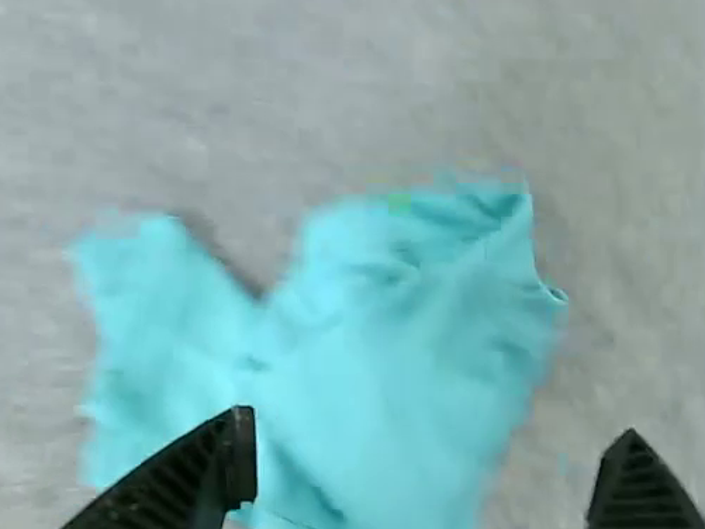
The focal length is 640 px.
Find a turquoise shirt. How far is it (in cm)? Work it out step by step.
Location: (384, 343)
Opposite edges: (90, 419), (532, 396)
Size in pixels = √((532 − 90)² + (419 − 396)²) = 443 px
Actual size ≈ 20.0 cm
Depth = focal length × actual size / size in pixels = 640 × 20.0 / 443 = 28.9 cm
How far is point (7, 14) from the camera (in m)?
0.271
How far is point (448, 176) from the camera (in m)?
0.299
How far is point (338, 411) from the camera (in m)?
0.268
